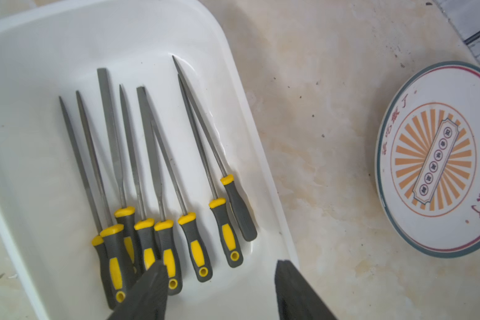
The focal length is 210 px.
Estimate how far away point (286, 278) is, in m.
0.080
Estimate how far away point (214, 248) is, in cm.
19.7
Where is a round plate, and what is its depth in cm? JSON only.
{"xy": [449, 145], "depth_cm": 24.0}
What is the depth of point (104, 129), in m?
0.183
